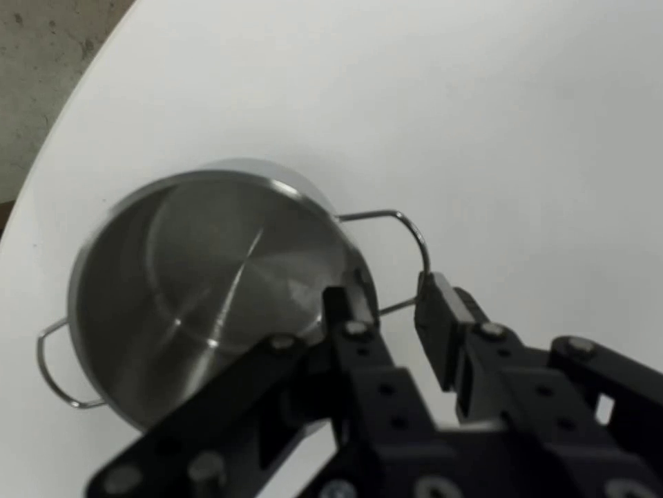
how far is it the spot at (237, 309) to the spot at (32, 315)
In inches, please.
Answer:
Approx. 4.5 in
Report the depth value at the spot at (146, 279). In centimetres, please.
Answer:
Approx. 20.8 cm
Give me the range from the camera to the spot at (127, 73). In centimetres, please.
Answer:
Approx. 22.7 cm
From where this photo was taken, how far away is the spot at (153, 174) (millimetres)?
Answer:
Approx. 235 mm
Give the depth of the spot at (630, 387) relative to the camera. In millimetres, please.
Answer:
Approx. 112 mm
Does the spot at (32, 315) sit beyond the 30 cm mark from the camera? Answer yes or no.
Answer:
No
